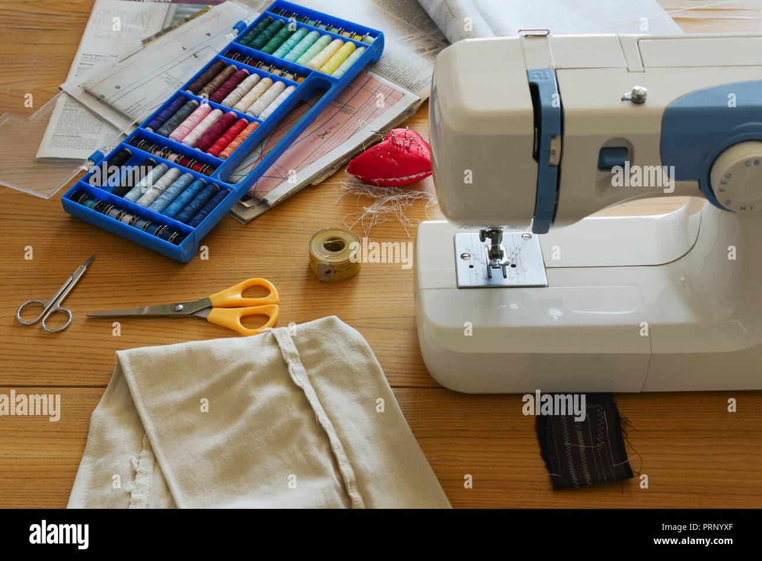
Can the hand, opened 7 cm, get around the measuring tape roll?
=> yes
Quick check: width of the dark fabric swatch? (in centimetres) Round it. Number only.
=> 7
What's the spatial distance between the folded white fabric located at (x=254, y=426) and the orange-handled scissors located at (x=214, y=307)? (in centimetres) Round it. Number only.
=> 14
The measuring tape roll is how far from the camera? (in centimetres) Round it. Number only.
=> 94
